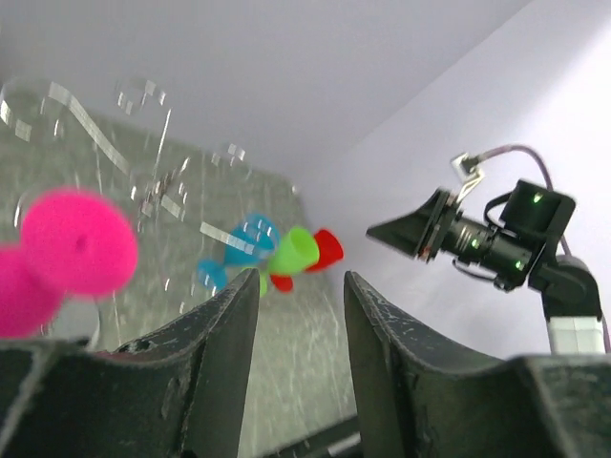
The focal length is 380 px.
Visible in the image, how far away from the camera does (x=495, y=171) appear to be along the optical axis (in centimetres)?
85.4

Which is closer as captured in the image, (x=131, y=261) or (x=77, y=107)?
(x=131, y=261)

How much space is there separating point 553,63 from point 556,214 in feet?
1.849

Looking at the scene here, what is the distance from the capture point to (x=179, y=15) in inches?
25.24

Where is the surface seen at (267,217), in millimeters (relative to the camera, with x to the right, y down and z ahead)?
(-100, -39, 1015)

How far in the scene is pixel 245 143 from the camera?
98.6cm

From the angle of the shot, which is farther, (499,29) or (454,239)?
(499,29)

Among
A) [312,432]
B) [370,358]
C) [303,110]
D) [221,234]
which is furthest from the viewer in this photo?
[303,110]

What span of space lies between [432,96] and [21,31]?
0.883m

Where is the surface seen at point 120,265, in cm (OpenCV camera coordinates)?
(-12.7, 2.4, 25.7)

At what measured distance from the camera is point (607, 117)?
29.04 inches

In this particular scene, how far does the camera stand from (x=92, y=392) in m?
0.038

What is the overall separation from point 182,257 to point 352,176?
579 mm

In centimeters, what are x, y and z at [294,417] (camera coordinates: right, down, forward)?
(-1.9, 35.9, 71.6)

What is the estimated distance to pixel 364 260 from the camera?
1.043 m

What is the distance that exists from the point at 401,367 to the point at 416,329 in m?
0.020

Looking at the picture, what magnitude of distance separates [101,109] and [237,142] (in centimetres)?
32.2

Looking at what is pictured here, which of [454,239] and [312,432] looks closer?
[454,239]

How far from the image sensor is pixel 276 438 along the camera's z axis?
2.178ft

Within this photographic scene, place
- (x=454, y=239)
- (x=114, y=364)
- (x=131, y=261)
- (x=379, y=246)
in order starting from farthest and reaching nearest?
(x=379, y=246) > (x=454, y=239) > (x=131, y=261) > (x=114, y=364)

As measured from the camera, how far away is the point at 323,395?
805 millimetres

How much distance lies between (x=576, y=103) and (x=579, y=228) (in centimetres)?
26.5

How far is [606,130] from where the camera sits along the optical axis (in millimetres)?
736
